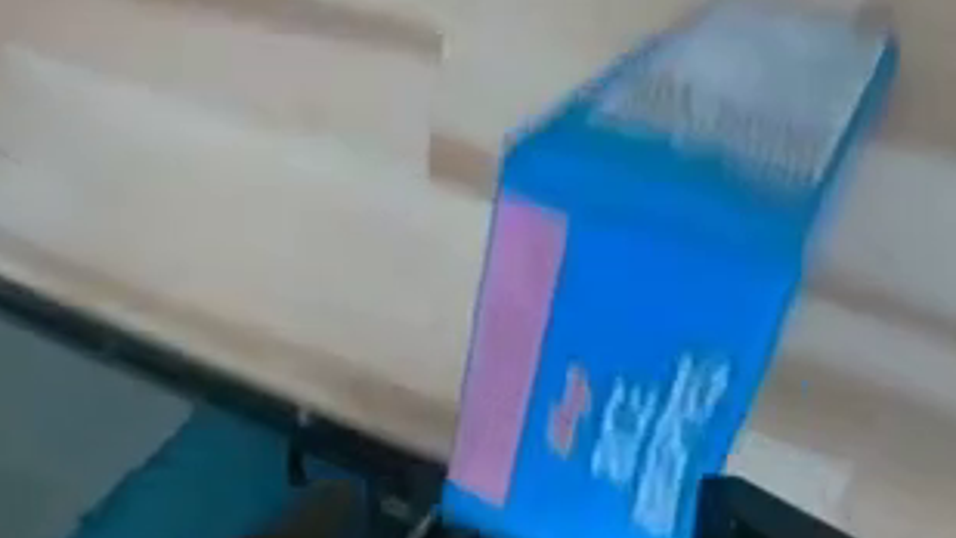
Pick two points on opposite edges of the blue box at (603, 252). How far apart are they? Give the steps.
Actual span ≈ 4.2 cm
Opposite edges: (495, 207), (781, 326)
Span in pixels = √((781 − 495)² + (326 − 207)²) = 310 px
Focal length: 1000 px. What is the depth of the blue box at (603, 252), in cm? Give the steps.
Depth = focal length × actual span ÷ span in pixels = 1000 × 4.2 ÷ 310 = 13.5 cm
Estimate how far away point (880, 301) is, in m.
0.244
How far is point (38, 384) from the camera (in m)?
1.757
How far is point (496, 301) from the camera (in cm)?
15.1
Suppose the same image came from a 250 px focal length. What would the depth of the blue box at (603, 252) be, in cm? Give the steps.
Depth = focal length × actual span ÷ span in pixels = 250 × 4.2 ÷ 310 = 3.4 cm
